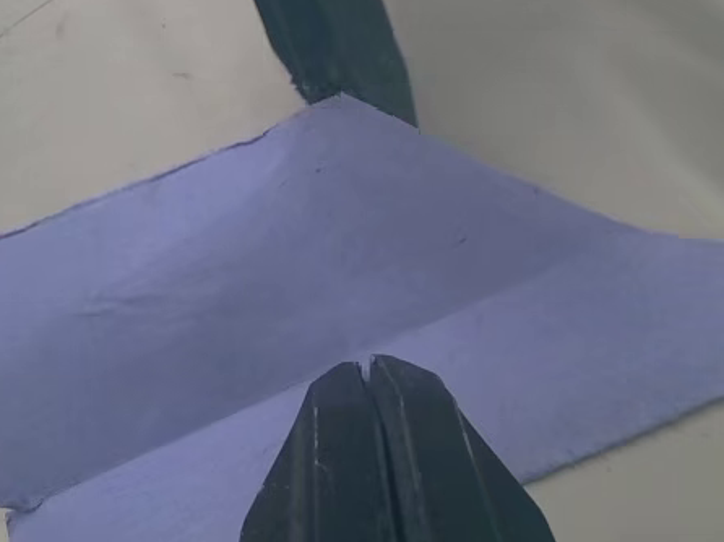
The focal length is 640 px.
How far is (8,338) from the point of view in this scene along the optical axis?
11.0 cm

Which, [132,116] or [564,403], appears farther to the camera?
[132,116]

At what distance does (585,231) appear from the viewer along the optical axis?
11.4 centimetres

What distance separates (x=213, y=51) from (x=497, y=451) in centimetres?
11.4

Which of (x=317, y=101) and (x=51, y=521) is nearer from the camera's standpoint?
(x=51, y=521)

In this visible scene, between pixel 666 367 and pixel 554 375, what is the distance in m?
0.017

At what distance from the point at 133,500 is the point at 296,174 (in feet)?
0.221

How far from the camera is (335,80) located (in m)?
0.141

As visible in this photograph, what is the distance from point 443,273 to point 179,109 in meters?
0.075

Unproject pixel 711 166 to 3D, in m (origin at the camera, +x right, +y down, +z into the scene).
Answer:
(0.066, -0.020, 0.126)

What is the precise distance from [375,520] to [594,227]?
0.240 feet

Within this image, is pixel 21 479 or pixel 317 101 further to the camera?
pixel 317 101

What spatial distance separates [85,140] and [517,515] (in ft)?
0.413

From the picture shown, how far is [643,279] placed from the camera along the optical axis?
108 mm

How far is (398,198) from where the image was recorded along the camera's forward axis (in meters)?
0.121

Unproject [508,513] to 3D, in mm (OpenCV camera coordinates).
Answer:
(15, 25, 64)

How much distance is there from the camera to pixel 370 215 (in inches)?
4.70

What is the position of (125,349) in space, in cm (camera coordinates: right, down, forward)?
(-4.2, 1.4, 10.8)

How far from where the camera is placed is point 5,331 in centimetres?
11.1

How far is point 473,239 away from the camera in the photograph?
0.380 ft

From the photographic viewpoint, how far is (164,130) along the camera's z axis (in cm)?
14.2
